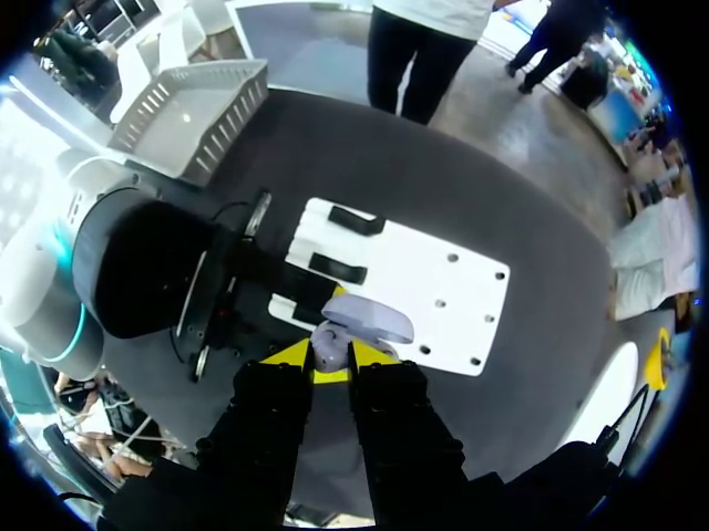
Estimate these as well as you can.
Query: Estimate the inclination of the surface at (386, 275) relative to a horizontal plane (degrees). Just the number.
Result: 1
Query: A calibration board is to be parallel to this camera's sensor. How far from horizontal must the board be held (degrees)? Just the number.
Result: 7
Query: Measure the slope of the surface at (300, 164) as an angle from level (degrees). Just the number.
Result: 0
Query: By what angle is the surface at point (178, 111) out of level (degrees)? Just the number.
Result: 1
